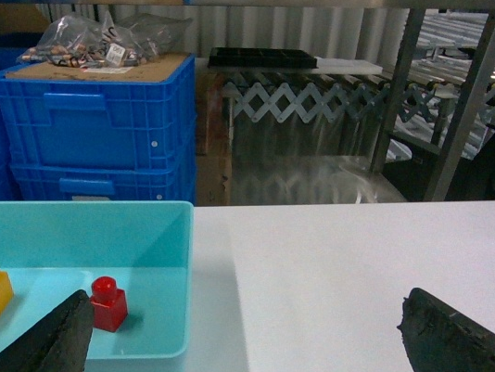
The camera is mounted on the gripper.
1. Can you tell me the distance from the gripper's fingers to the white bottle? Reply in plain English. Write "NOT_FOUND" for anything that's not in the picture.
NOT_FOUND
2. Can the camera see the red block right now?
Yes.
